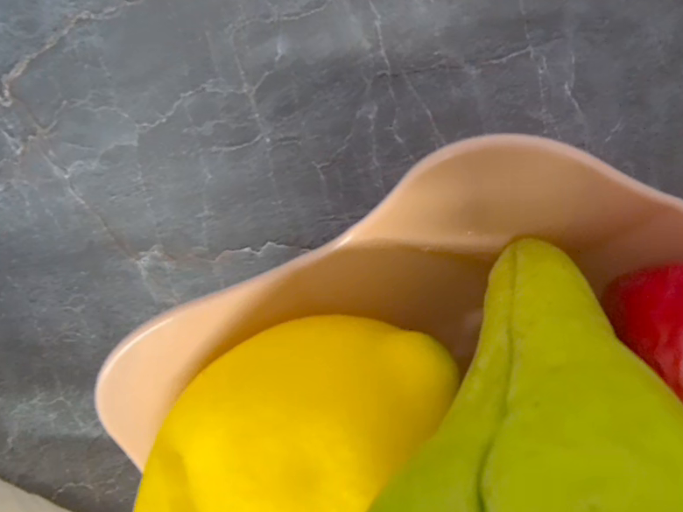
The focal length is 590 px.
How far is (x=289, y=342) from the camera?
5.44 inches

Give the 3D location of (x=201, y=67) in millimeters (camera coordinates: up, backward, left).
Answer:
(56, -206, 40)

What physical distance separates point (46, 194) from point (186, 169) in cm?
5.2

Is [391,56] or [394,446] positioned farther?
[391,56]

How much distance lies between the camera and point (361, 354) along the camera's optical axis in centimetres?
13.1

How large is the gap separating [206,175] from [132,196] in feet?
0.092

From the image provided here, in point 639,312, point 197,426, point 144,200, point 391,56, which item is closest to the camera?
point 639,312

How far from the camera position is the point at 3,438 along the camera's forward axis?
0.897ft

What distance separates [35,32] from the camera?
0.225 m

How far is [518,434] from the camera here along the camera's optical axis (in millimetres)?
82

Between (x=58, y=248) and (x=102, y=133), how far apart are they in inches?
1.71

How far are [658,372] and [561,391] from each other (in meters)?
0.035

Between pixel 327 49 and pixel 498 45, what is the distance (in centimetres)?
5.3

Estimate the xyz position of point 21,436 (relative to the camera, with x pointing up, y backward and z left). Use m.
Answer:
(-0.063, -0.271, 0.112)

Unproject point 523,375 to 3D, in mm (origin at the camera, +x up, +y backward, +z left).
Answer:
(-18, -92, -30)

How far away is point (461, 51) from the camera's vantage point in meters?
0.173

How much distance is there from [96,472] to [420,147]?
0.173 metres

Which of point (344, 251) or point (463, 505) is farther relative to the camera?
point (344, 251)

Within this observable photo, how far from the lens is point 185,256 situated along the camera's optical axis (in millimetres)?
225

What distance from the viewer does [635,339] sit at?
0.375 feet

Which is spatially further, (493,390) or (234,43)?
(234,43)

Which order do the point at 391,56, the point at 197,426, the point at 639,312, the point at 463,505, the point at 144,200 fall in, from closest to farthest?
the point at 463,505 < the point at 639,312 < the point at 197,426 < the point at 391,56 < the point at 144,200

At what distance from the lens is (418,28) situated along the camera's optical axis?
0.176 metres
